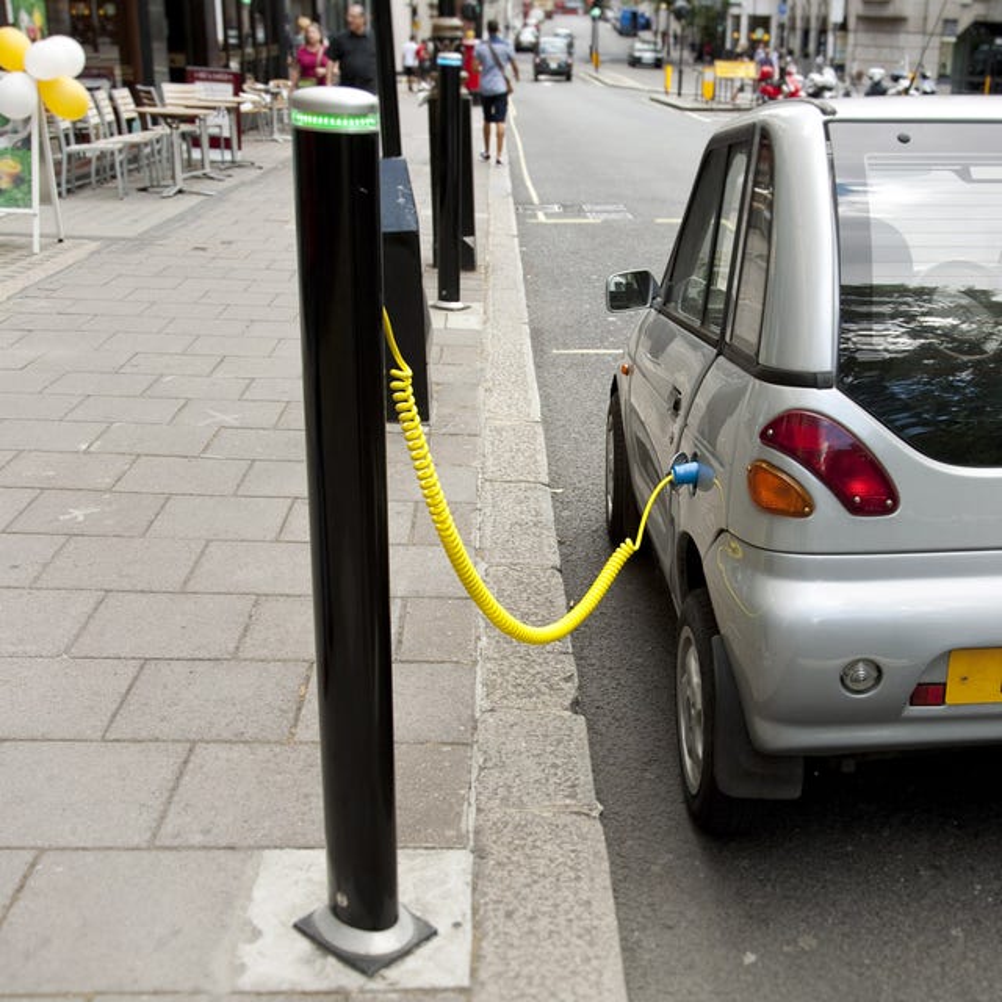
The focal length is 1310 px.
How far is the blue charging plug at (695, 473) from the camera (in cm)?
324.4
